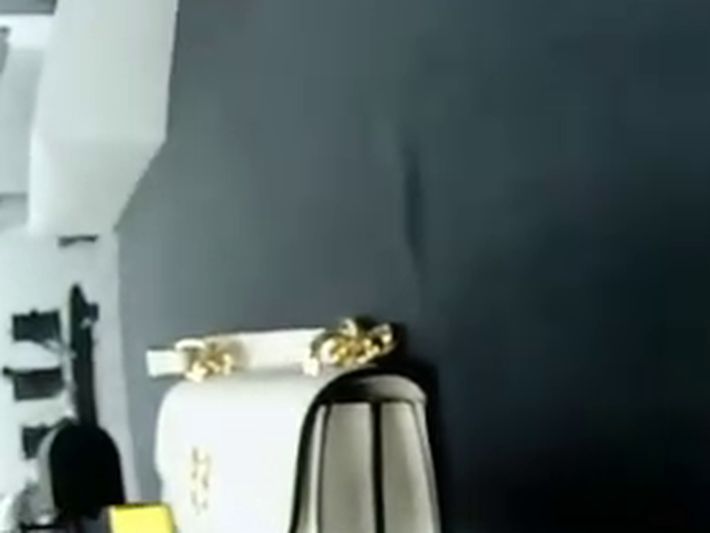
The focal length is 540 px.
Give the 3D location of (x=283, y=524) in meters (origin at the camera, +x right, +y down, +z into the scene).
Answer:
(-0.024, 0.079, 0.156)

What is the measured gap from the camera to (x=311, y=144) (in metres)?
0.269

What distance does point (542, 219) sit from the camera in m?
0.151

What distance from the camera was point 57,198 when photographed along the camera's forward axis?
0.631 metres

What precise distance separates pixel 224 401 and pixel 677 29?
0.687 feet

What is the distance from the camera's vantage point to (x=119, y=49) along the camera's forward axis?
52.3 centimetres

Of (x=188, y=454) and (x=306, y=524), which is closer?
(x=306, y=524)

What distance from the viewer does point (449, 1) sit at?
0.190m

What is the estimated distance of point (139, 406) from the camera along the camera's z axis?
24.44 inches

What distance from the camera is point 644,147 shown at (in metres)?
0.124

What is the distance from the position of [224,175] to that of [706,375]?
1.083ft

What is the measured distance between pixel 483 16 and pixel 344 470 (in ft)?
0.533

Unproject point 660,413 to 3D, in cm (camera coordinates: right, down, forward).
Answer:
(7.5, 3.4, 11.5)

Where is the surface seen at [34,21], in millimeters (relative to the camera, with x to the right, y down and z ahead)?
(-1954, -1604, 2682)

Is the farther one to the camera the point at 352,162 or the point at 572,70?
the point at 352,162

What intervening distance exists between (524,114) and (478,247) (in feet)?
0.150

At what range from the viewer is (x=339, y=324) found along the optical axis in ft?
0.781

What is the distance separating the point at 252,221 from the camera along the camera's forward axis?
0.324m

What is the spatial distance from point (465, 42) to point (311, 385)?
131 mm

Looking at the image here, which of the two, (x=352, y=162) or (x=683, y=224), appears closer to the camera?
(x=683, y=224)

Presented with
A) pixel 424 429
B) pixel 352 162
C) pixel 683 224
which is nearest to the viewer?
pixel 683 224

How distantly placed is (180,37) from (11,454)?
6.840ft

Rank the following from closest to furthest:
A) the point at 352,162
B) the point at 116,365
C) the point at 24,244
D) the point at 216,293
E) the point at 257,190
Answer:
the point at 352,162 → the point at 257,190 → the point at 216,293 → the point at 116,365 → the point at 24,244
